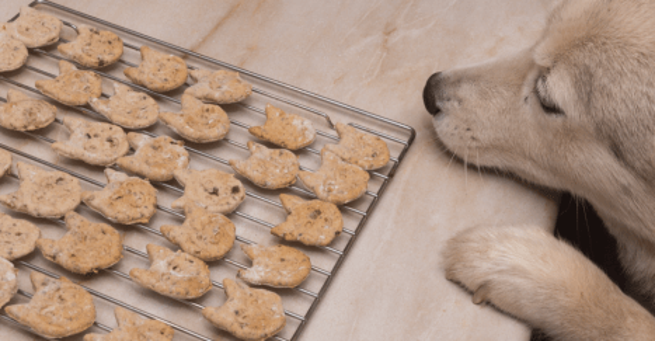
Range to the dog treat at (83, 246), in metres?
0.522 metres
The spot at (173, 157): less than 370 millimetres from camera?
no
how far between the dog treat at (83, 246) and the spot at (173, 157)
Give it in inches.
3.3 inches
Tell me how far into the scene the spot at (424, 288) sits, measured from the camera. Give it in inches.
21.6 inches
